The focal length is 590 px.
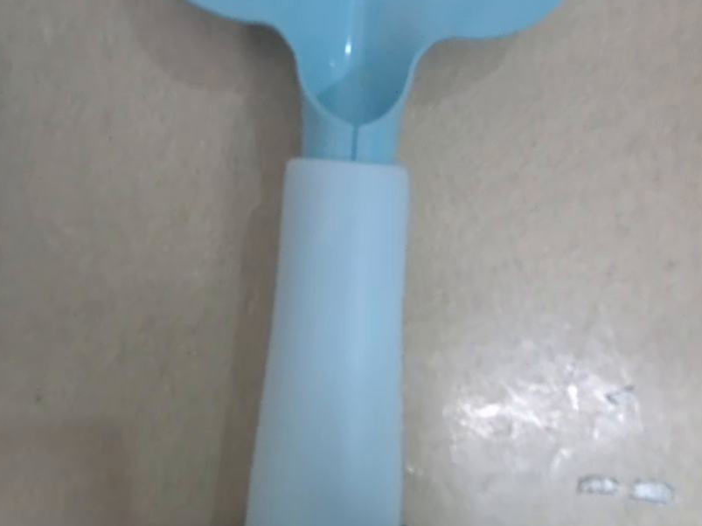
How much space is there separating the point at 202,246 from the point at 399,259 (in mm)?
29

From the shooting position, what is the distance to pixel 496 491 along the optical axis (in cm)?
9.8

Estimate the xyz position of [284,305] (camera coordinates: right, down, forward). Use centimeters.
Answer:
(-0.9, 0.5, 8.0)

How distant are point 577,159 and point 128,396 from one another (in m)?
0.08

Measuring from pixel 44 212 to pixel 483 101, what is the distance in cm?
6.7

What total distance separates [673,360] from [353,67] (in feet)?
0.22

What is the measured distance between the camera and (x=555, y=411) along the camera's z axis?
9.7cm

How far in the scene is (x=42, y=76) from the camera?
0.266 feet

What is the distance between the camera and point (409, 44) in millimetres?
83

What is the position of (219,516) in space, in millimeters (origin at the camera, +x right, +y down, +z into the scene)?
(-21, 37, 93)

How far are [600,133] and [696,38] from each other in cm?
1.9

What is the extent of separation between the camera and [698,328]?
98 millimetres

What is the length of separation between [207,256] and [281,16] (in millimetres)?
34

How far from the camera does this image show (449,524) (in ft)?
0.32

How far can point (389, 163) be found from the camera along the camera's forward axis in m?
0.08

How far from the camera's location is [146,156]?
8.4cm

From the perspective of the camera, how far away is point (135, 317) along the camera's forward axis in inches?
3.44

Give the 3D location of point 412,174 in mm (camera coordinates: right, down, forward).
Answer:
(9, -13, 89)
